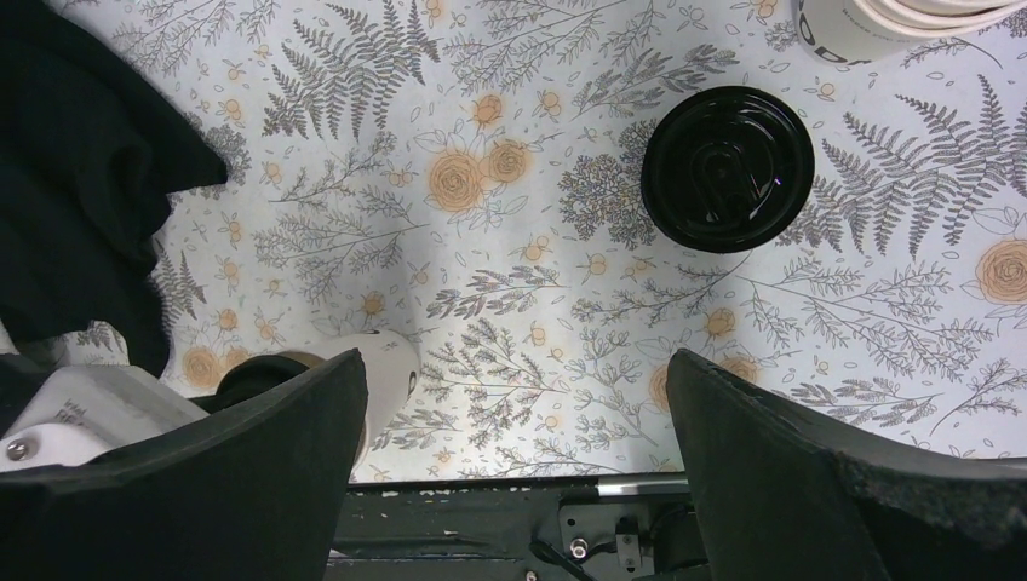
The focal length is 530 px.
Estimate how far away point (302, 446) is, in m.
0.105
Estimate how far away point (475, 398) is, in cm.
41.3
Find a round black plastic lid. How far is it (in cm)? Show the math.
Position in the image: (729, 151)
Edge pixels: (646, 149), (809, 190)
Apparent span = √((809 − 646)² + (190 − 149)²) = 168 px
Physical span ≈ 8.9 cm
Distance from the camera = focal length × physical span / apparent span = 530 × 8.9 / 168 = 28.1 cm
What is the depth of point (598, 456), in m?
0.399
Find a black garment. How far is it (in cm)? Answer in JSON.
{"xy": [101, 148], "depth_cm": 38.9}
